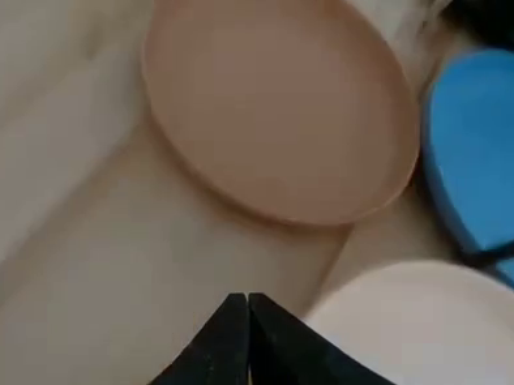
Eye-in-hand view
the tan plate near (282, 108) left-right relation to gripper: right
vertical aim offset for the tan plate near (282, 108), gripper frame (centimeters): up: 3.8
